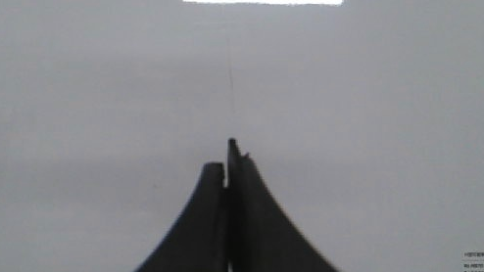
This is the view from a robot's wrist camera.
**Question:** Which side should I shove the bare whiteboard located at (59, 87) from, left or right, so it slides out of the frame across the more distant side edge?
**Answer:** Left.

**Question:** Starting from the centre of the picture, which direction leads toward the bare whiteboard located at (59, 87), left or right?
**Answer:** Left.

